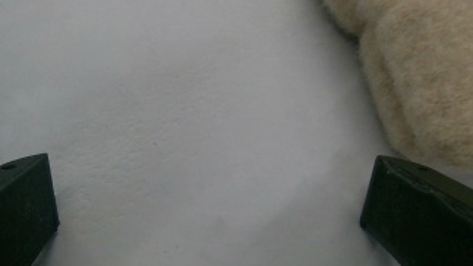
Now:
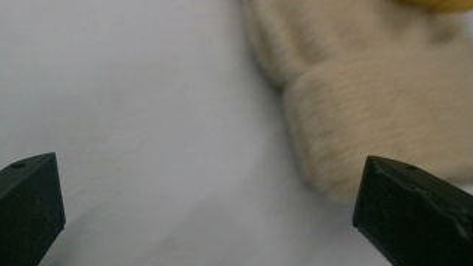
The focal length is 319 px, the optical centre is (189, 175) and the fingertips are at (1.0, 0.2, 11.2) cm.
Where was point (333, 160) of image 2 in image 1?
[443, 115]
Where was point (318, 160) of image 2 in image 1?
[417, 118]
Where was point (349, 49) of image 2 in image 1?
out of view
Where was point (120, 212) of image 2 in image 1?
[159, 190]
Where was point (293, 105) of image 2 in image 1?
[377, 50]
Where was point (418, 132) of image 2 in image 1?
out of view
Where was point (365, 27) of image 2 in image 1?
out of view
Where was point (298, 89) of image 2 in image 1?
[385, 26]
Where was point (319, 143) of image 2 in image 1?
[420, 95]
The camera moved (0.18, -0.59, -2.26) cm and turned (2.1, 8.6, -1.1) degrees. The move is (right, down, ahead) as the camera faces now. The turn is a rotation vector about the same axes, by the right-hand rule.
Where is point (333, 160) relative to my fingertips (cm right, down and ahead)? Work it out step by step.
Same point in image 1: (443, 115)
Lens distortion: small
Corrected for the turn = (443, 115) rotated by (-2.1, -8.6, 1.1) degrees = (372, 136)
Shift in x = 372 - 333 = 39 px
Pixels from centre = 372 - 189 = 183 px
Depth = (focal length · move right - pixels from centre · move ahead) / shift = (319 · 0.18 - 183 · (-2.26)) / 39 = (57.42 - (-413.58)) / 39 = 471 / 39 = 12.1 cm
Right of the camera = (x - centre x) · depth / focal length = (333 - 189) · 12.1 / 319 = 5.5 cm
Down from the camera = (y - centre y) · depth / focal length = (160 - 175) · 12.1 / 319 = -0.6 cm
Offset = (right, down, depth) - fingertips = (5.5, -0.6, 12.1) - (1.0, 0.2, 11.2) = (4.5, -0.8, 0.9) cm
Is that point where the fingertips would close? maybe
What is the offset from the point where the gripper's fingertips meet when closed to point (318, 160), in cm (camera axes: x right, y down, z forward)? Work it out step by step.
Same point in image 1: (417, 118)
Lens distortion: small
Corrected for the turn = (417, 118) rotated by (-2.1, -8.6, 1.1) degrees = (351, 138)
Shift in x = 351 - 318 = 33 px
Pixels from centre = 351 - 189 = 162 px
Depth = (focal length · move right - pixels from centre · move ahead) / shift = (319 · 0.18 - 162 · (-2.26)) / 33 = (57.42 - (-366.12)) / 33 = 423.54 / 33 = 12.8 cm
Right of the camera = (x - centre x) · depth / focal length = (318 - 189) · 12.8 / 319 = 5.2 cm
Down from the camera = (y - centre y) · depth / focal length = (160 - 175) · 12.8 / 319 = -0.6 cm
Offset = (right, down, depth) - fingertips = (5.2, -0.6, 12.8) - (1.0, 0.2, 11.2) = (4.2, -0.8, 1.6) cm
Is that point where the fingertips would close? no
